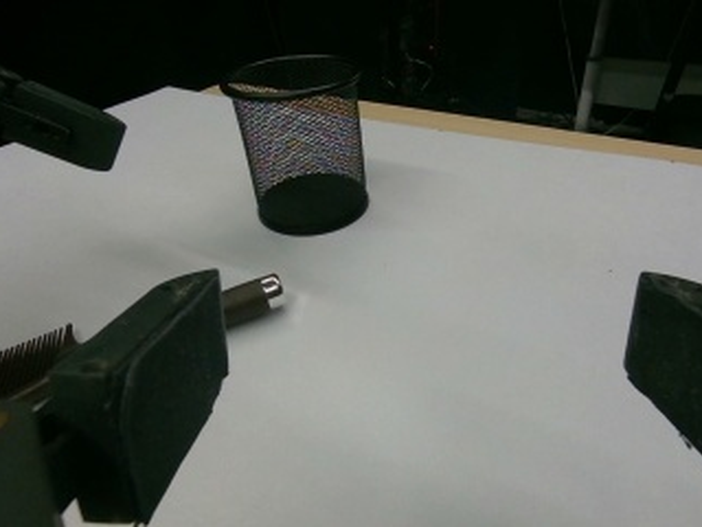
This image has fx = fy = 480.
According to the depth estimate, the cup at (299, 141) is 29 centimetres from the camera.
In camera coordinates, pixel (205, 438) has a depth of 21 centimetres.
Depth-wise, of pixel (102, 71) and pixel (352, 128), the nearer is pixel (352, 128).
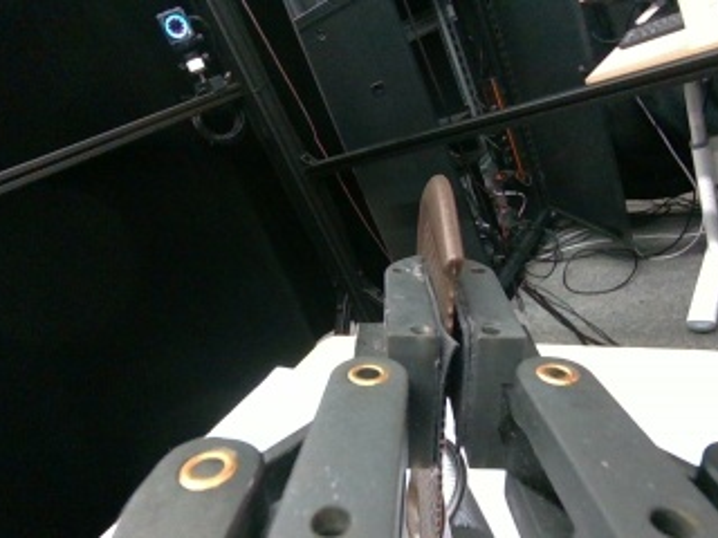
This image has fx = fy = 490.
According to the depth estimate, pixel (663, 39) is 107 centimetres from the camera.
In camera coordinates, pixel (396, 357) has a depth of 8 centimetres.
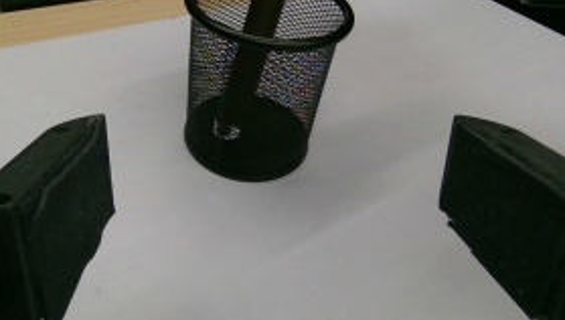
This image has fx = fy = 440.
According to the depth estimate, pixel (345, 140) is 31 centimetres from the camera.
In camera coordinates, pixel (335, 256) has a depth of 24 centimetres.
